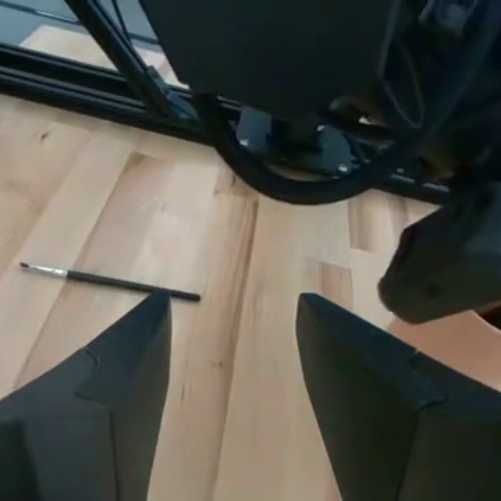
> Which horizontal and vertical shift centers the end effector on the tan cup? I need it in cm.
right by 12.4 cm; down by 6.8 cm
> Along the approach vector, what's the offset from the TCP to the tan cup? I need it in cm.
10.6 cm
